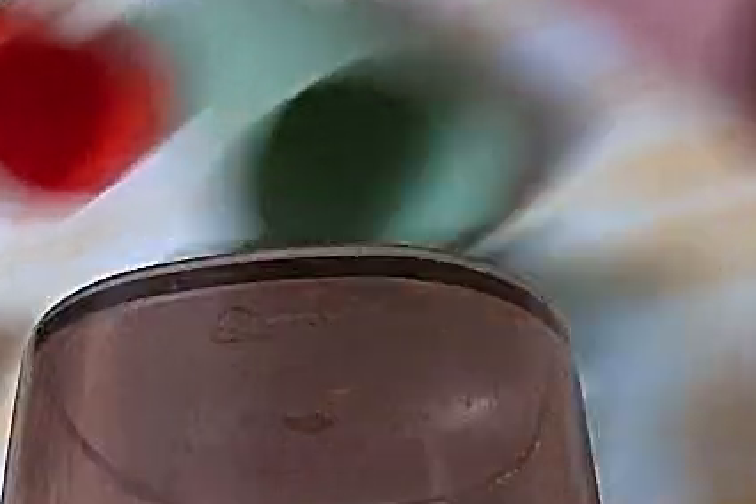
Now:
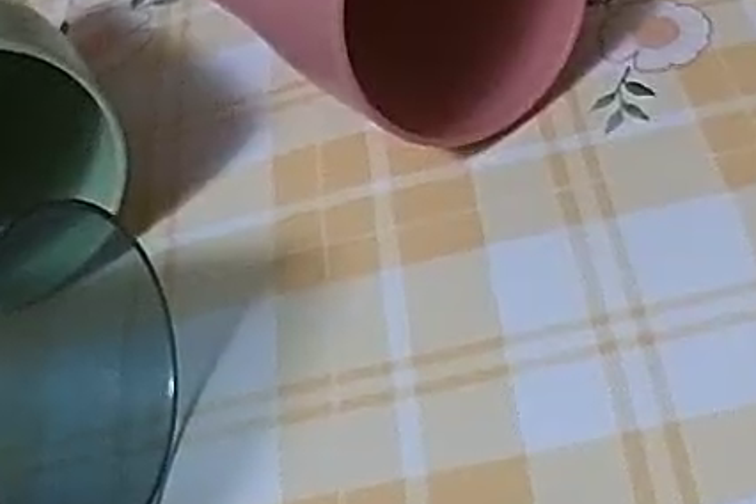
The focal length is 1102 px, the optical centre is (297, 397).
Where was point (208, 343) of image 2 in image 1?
[612, 347]
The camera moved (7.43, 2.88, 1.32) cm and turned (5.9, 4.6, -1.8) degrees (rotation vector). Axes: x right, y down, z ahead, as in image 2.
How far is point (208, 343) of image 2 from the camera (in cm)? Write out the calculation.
In image 1: (612, 347)
Lens distortion: too large to triangulate
Depth by eye: about 25.0 cm
